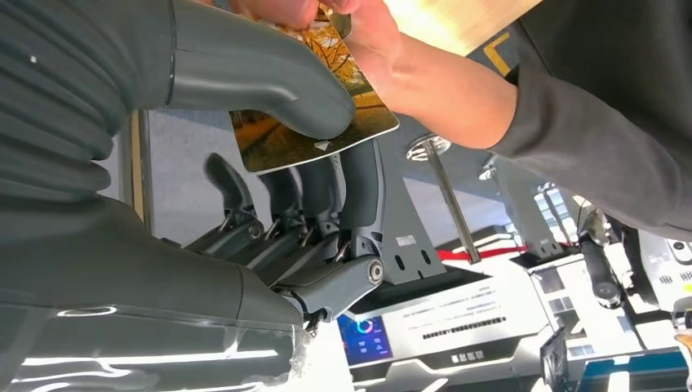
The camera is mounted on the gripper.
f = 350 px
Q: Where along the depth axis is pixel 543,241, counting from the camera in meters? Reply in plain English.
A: Somewhere near 3.212 m.
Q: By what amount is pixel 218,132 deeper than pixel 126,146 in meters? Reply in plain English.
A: My estimate is 0.968 m.
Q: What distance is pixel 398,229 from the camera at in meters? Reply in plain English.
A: I'd say 1.133 m.
